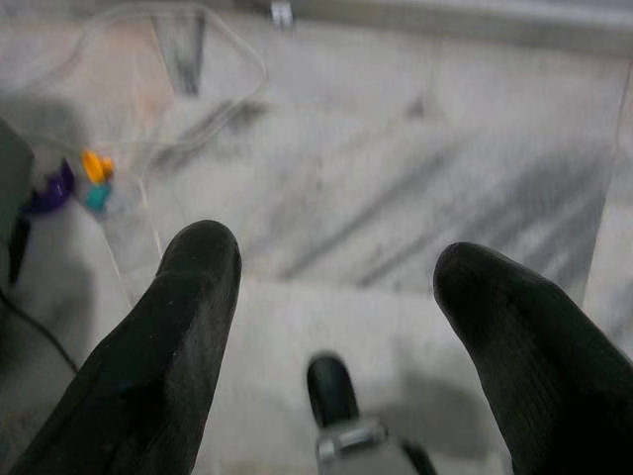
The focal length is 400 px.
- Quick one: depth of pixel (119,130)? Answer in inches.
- 28.1 in
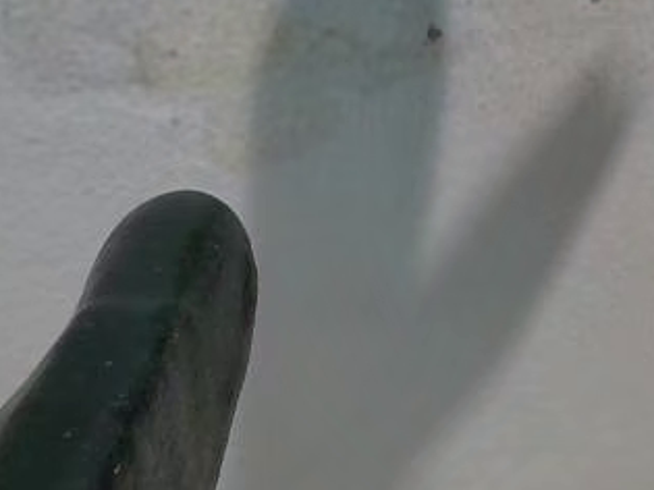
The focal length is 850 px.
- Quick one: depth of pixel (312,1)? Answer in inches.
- 9.4 in
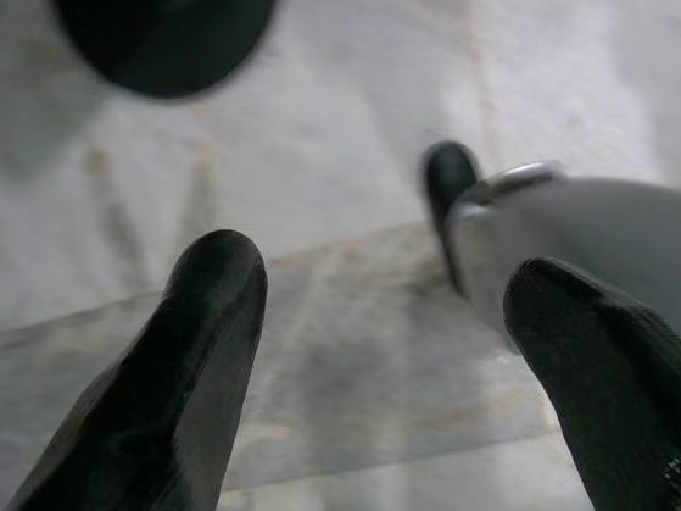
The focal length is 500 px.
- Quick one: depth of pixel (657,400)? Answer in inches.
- 2.4 in
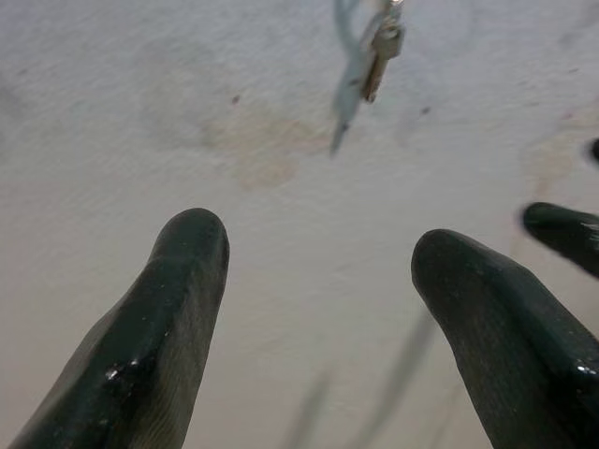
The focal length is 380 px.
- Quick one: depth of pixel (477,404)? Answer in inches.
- 3.0 in
